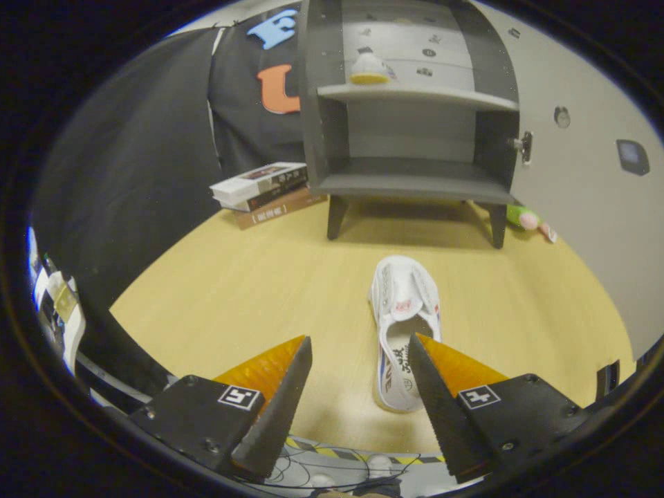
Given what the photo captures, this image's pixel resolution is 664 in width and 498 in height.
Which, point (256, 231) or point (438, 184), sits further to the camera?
point (256, 231)

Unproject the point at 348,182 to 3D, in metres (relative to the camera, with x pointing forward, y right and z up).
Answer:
(0.375, 0.027, 0.132)

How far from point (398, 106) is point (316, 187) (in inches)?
14.36

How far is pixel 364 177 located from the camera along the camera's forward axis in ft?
1.29

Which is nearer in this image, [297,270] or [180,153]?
[297,270]

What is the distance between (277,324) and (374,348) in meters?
0.13

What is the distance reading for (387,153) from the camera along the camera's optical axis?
1.804 feet

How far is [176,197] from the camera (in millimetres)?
784

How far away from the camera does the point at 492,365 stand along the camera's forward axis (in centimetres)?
16.9

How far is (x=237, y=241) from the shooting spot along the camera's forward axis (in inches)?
20.03

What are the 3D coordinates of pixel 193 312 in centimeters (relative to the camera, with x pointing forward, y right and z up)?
(30.0, -22.4, -11.1)

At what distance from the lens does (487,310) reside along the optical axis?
0.24m

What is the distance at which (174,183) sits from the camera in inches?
29.75

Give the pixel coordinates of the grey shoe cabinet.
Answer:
(415, 103)

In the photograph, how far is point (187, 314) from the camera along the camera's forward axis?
0.971 feet

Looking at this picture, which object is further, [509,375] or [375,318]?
[375,318]

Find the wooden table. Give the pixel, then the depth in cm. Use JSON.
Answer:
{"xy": [238, 291], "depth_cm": 33.9}

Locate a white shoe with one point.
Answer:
(404,324)

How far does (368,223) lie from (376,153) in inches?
9.35

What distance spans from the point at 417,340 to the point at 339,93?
1.276ft
